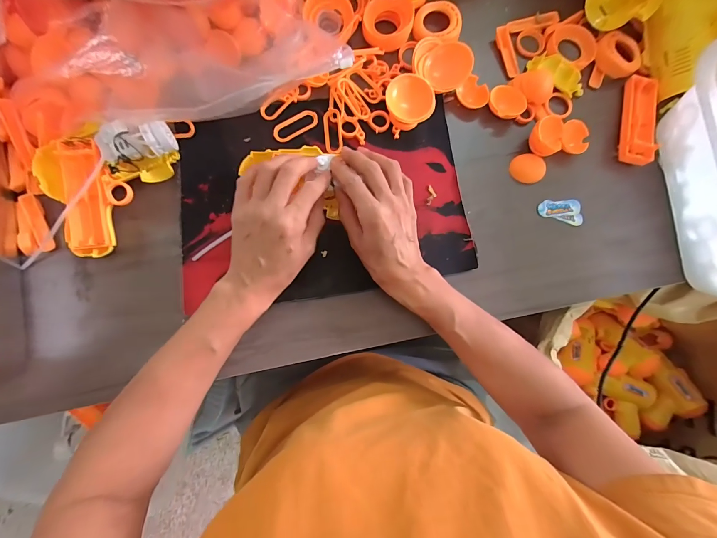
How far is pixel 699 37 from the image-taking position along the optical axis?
1.207 ft

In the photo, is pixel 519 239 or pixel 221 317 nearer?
pixel 221 317

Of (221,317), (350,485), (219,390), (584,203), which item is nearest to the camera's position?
(350,485)

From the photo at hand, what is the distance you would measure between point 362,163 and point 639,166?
34.2cm

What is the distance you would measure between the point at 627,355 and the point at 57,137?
36.09 inches

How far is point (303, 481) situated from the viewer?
207 millimetres

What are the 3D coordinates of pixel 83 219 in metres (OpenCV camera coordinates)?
(-0.282, -0.051, 0.333)

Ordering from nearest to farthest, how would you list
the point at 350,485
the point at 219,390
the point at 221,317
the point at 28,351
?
the point at 350,485, the point at 221,317, the point at 28,351, the point at 219,390

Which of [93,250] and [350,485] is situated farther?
[93,250]

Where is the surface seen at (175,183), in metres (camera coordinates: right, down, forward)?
(-0.202, -0.094, 0.358)

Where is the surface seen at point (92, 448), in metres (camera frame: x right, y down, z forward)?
(-0.200, 0.135, 0.243)

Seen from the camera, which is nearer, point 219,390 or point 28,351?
point 28,351

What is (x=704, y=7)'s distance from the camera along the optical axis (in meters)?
0.373

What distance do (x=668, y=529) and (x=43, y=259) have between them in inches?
21.86

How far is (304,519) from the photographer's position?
182mm

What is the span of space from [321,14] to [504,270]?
0.372 metres

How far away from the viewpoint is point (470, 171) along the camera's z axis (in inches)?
15.02

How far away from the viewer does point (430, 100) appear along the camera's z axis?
0.364 m

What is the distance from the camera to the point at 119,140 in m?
0.323

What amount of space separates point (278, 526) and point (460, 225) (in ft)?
1.030

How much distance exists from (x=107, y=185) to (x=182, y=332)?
0.592 ft

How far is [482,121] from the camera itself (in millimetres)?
403

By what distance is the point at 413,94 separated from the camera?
0.361 metres
